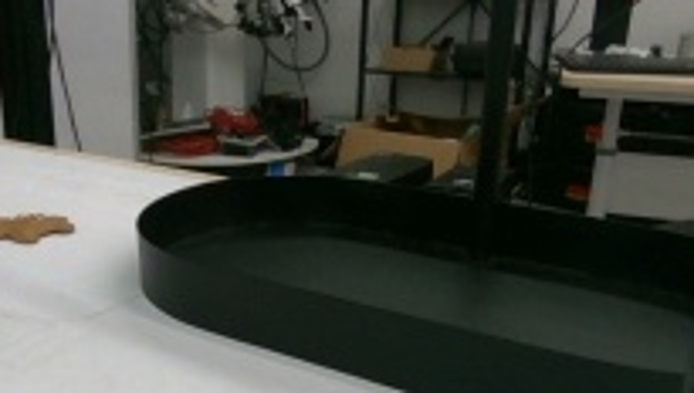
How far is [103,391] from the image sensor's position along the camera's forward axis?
24.8cm

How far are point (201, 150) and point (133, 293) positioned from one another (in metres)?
2.82

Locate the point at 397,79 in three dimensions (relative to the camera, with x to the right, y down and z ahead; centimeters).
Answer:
(21.7, -52.1, 343.4)

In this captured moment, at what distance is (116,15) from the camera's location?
102.03 inches

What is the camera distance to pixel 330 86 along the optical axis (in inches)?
141.96

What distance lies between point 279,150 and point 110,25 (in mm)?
921

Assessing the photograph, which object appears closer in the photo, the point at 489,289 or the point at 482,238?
the point at 489,289

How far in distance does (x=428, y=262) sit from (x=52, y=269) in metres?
0.19

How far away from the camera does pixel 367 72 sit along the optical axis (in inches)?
132.62

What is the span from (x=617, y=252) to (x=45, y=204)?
13.55 inches

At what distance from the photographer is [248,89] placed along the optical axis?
3.61 meters

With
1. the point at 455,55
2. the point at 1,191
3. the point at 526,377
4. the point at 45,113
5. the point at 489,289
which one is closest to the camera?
the point at 526,377

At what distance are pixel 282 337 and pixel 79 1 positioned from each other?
8.061ft

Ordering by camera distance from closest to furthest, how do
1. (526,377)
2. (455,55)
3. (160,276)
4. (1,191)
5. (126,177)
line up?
(526,377)
(160,276)
(1,191)
(126,177)
(455,55)

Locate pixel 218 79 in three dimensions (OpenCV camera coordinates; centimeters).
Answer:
(-58.6, -52.3, 332.9)

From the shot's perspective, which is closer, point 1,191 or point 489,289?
point 489,289

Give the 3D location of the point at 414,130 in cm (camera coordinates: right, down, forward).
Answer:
(25.8, -25.7, 301.6)

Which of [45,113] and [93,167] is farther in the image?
[45,113]

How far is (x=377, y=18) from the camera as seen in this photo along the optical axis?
135.37 inches

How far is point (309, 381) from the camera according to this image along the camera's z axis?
26.4 cm

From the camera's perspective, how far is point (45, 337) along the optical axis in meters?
0.28

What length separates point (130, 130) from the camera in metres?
2.74

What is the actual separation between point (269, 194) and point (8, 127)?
4.206 feet
